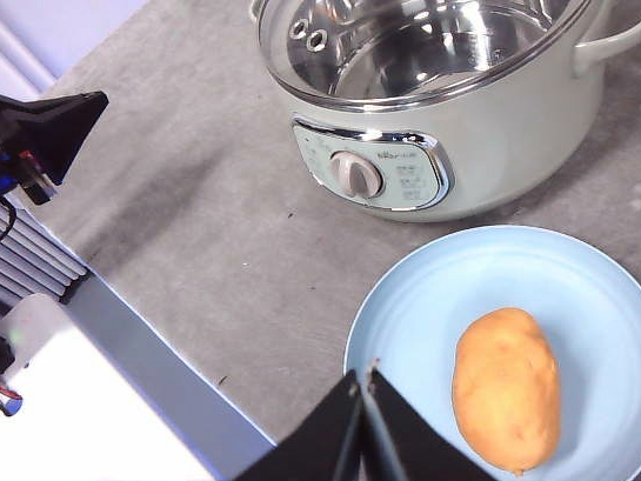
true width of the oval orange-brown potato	5.7 cm.
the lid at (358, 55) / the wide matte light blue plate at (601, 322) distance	29.7 cm.
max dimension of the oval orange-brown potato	9.0 cm.
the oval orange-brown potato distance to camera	28.9 cm.
